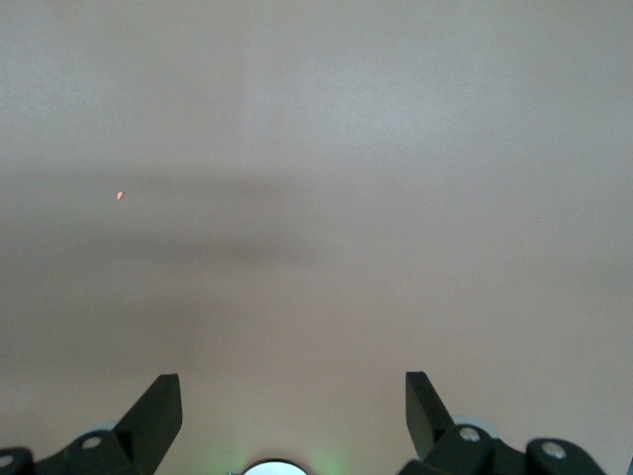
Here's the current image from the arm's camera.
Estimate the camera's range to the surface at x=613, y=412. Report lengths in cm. Somewhere near 69.7 centimeters.
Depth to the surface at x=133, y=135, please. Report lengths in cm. Depth: 55.9 centimeters.
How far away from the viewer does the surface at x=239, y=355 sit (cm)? Around 65.5 centimeters.
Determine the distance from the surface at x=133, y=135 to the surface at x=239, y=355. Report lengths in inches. That's roughly 15.4 inches.
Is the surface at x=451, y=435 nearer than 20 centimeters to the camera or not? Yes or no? Yes
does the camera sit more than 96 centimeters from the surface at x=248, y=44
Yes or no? No
